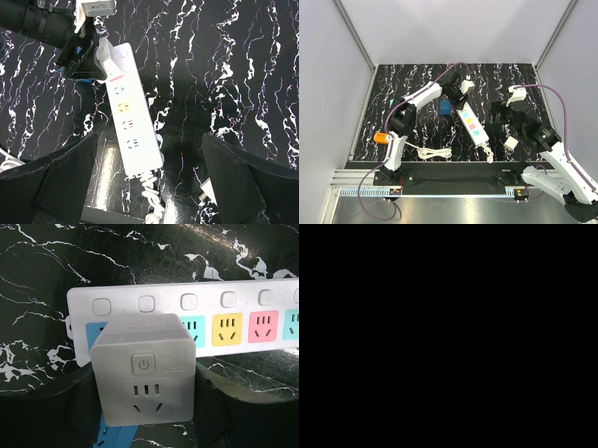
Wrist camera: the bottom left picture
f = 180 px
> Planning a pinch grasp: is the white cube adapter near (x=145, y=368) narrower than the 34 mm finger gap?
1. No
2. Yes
1
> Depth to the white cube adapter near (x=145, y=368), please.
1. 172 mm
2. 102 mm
2
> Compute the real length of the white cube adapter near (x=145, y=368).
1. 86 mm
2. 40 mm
1
